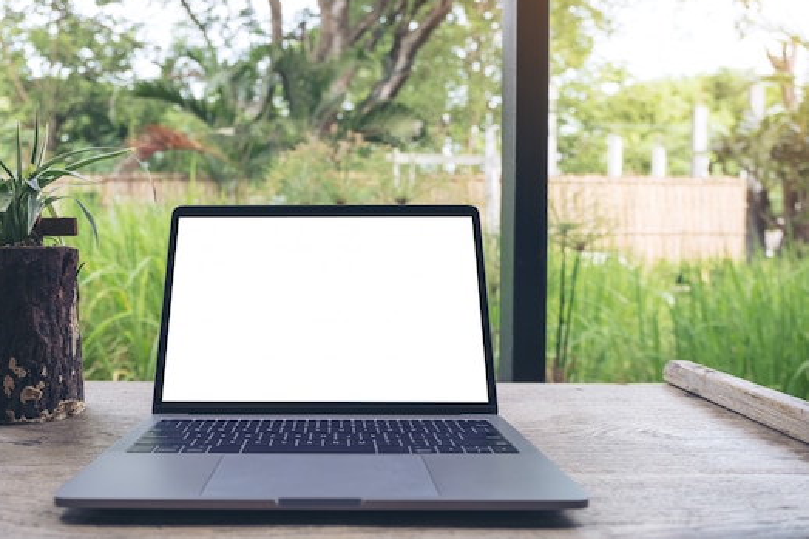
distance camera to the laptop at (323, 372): 1017 millimetres
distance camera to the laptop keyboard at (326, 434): 931 millimetres
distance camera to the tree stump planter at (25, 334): 1001 millimetres
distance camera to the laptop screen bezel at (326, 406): 1006 millimetres
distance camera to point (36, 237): 1040 millimetres
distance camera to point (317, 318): 1036 millimetres
